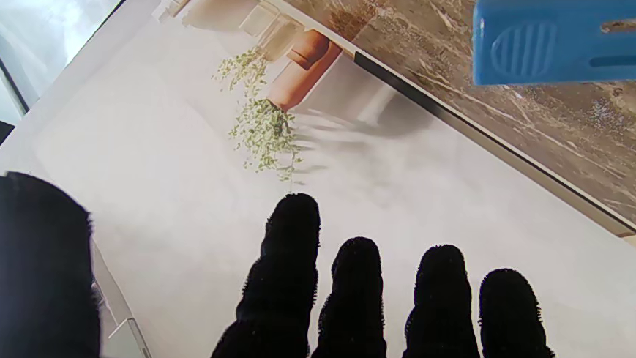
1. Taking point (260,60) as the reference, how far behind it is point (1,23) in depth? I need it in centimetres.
Roughly 132.5 centimeters.
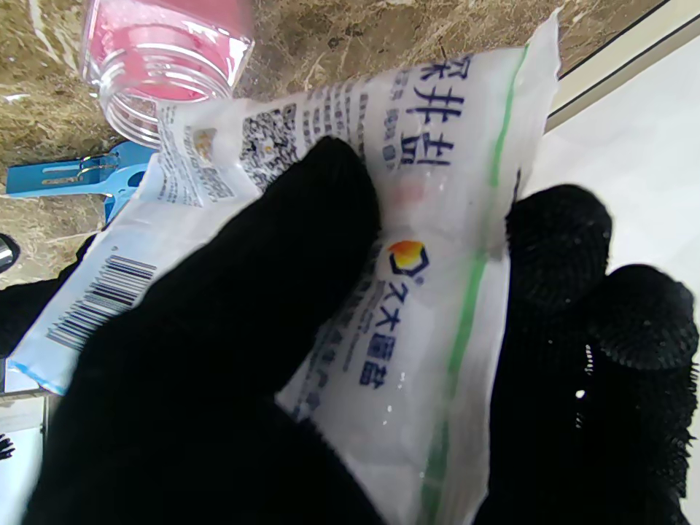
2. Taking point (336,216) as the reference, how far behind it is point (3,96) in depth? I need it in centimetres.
Roughly 24.4 centimeters.
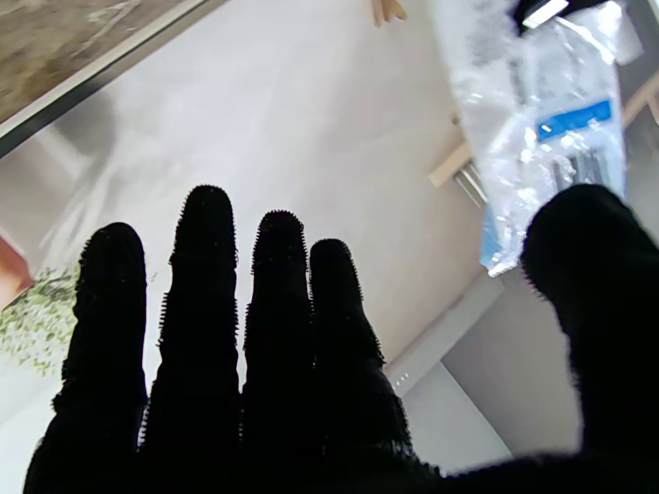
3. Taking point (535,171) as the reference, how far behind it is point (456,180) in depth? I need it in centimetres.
Roughly 51.9 centimeters.
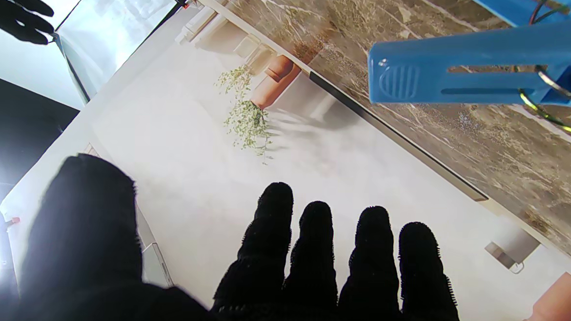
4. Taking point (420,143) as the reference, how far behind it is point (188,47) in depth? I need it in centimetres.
Roughly 52.3 centimeters.
